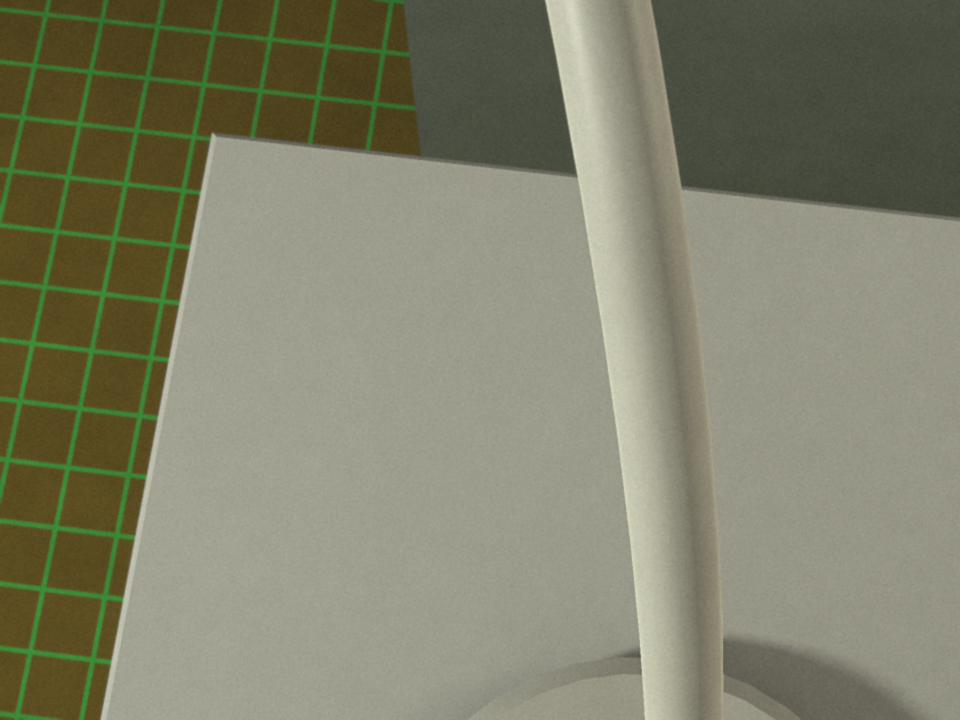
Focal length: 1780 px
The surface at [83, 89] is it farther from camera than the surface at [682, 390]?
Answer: yes
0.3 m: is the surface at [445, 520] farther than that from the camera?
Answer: yes
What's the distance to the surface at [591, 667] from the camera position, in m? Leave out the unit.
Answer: 0.459
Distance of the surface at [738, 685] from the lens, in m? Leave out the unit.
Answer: 0.457
